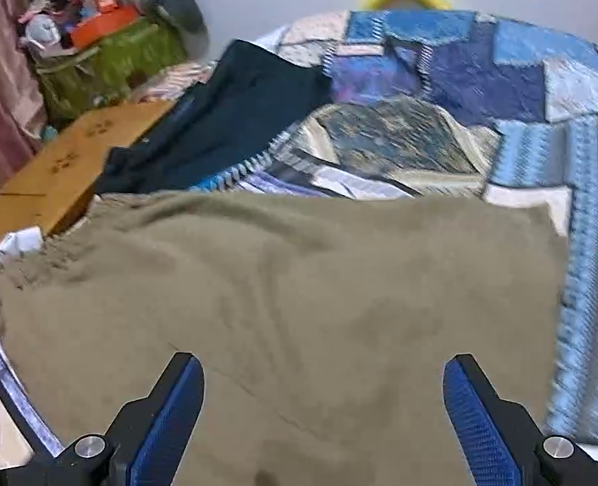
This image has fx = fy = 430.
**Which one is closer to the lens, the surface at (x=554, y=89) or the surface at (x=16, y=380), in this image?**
The surface at (x=16, y=380)

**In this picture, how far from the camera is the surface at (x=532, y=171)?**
Around 41.2 cm

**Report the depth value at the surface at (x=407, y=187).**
Around 39.4 cm

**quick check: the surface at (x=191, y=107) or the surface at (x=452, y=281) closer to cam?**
The surface at (x=452, y=281)

